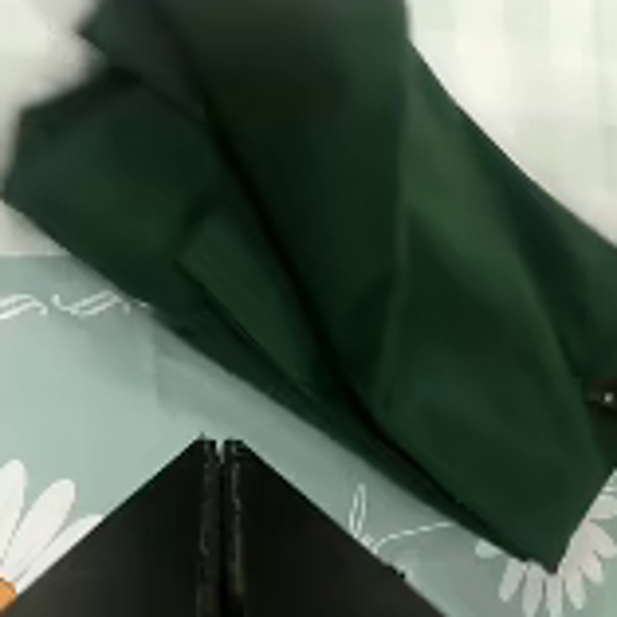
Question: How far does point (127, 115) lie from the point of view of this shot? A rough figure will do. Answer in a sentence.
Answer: That's 379 millimeters.

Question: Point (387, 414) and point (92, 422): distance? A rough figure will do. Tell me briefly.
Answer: roughly 137 millimeters

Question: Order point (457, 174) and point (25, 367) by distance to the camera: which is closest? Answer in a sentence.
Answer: That's point (25, 367).

